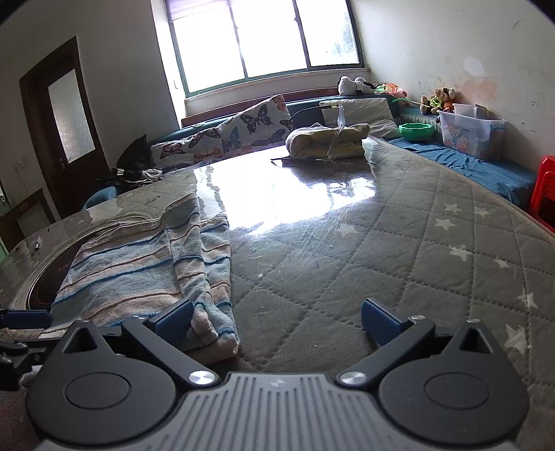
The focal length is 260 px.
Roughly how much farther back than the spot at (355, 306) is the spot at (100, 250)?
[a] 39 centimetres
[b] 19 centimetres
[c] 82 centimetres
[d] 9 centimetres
[d] 9 centimetres

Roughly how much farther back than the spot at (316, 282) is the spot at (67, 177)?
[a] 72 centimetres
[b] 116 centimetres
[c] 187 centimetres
[c] 187 centimetres

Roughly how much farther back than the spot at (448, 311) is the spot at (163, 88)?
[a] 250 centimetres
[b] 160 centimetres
[b] 160 centimetres

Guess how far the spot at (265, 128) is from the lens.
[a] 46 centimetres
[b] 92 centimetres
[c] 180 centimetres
[c] 180 centimetres

